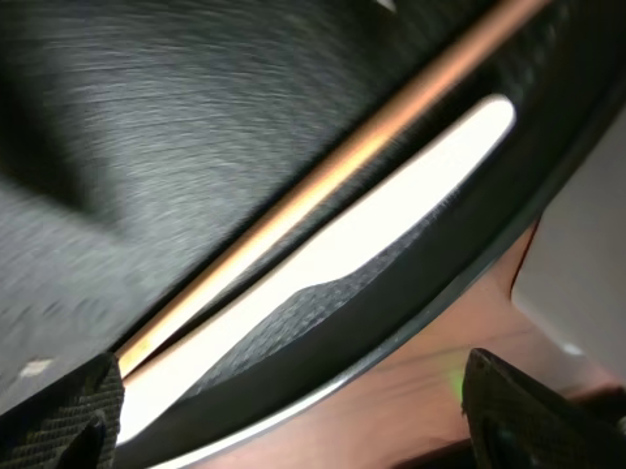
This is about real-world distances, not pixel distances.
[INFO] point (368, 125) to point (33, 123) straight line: 8.0 centimeters
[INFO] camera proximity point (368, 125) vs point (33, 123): Point (33, 123)
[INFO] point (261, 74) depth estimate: 9.8 centimeters
